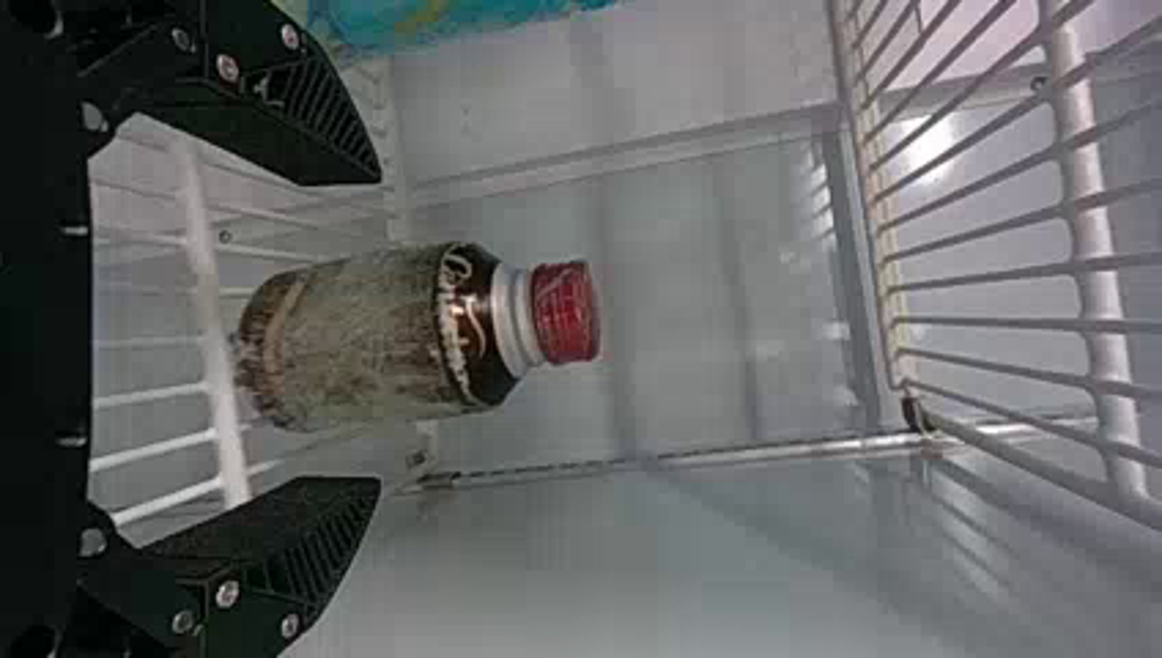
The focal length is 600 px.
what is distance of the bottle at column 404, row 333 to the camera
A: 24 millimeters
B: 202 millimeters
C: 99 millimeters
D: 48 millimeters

B

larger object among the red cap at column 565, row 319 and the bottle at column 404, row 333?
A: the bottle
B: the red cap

A

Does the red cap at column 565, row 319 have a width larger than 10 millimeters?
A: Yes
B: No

A

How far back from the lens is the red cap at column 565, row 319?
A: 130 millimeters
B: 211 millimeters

B

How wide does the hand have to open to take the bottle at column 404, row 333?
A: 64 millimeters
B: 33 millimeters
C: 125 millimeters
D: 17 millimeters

A

